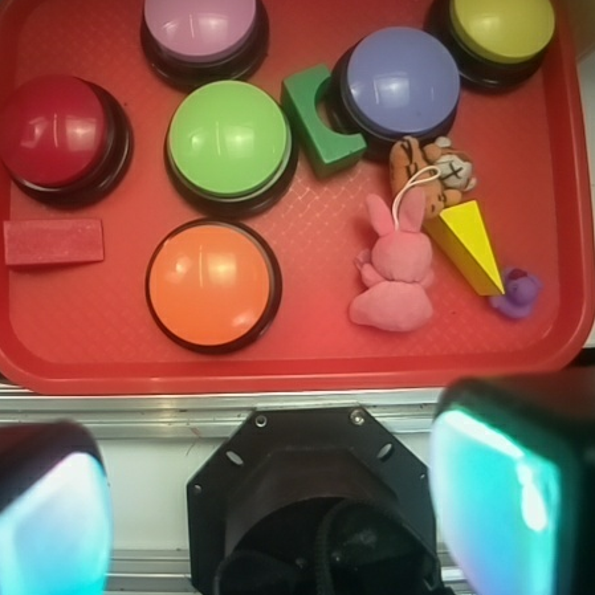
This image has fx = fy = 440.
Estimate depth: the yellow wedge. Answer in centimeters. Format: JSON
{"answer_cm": 26.3}

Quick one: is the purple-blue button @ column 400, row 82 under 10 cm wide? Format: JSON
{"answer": true}

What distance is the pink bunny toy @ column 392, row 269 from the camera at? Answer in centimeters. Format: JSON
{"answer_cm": 25.9}

